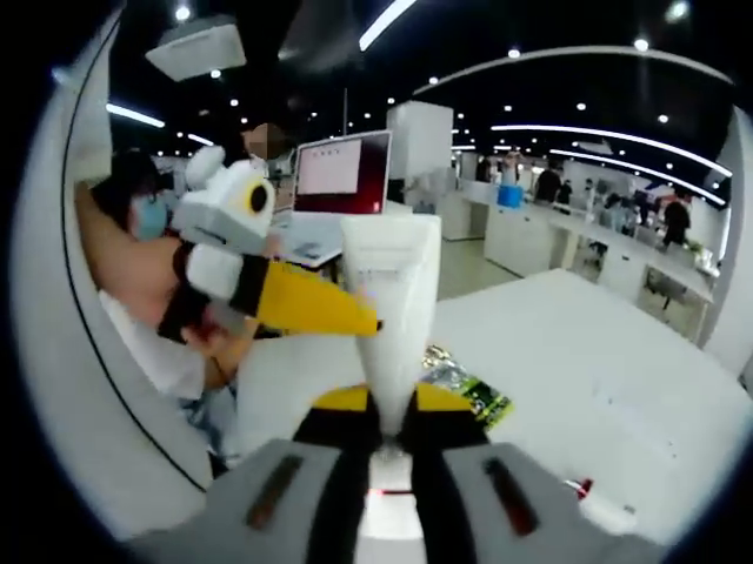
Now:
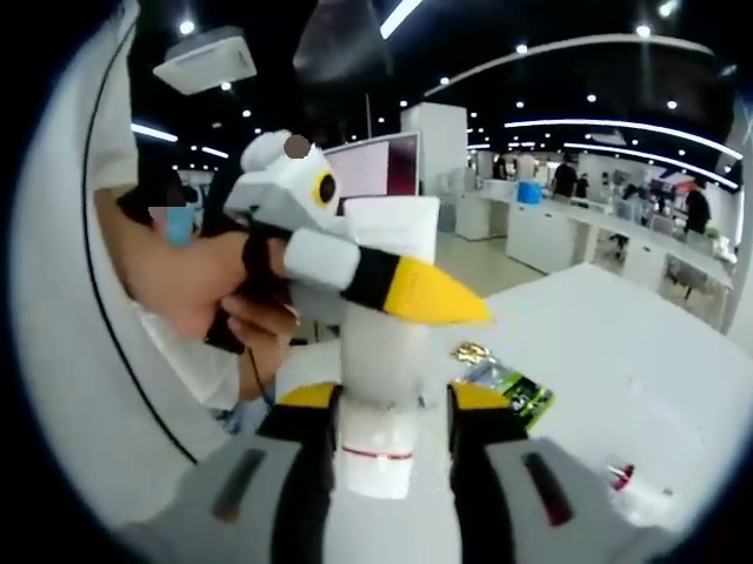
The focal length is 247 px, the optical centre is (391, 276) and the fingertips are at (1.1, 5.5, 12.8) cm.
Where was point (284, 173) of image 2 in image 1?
[217, 188]
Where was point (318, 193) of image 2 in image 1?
[249, 204]
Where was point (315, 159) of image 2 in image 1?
[247, 173]
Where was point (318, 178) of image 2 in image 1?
[249, 190]
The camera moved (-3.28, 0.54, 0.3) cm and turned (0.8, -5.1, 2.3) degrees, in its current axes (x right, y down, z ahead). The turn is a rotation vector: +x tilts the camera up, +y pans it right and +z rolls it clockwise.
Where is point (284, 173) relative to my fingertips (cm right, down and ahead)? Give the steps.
Same point in image 1: (217, 188)
Lens distortion: too large to triangulate
Estimated depth ≈ 13.6 cm
Right of the camera ≈ -6.8 cm
Down from the camera ≈ -6.6 cm
From the fingertips = (right, down, depth) - fingertips = (-6.8, -6.6, 13.6) - (1.1, 5.5, 12.8) = (-7.9, -12.1, 0.8) cm
Between the fingers? no
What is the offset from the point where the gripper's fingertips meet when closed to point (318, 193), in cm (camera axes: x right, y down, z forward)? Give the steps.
Same point in image 1: (249, 204)
Lens distortion: too large to triangulate
Estimated depth ≈ 16.2 cm
Right of the camera ≈ -5.2 cm
Down from the camera ≈ -5.9 cm
From the fingertips = (right, down, depth) - fingertips = (-5.2, -5.9, 16.2) - (1.1, 5.5, 12.8) = (-6.3, -11.4, 3.4) cm
Between the fingers? no
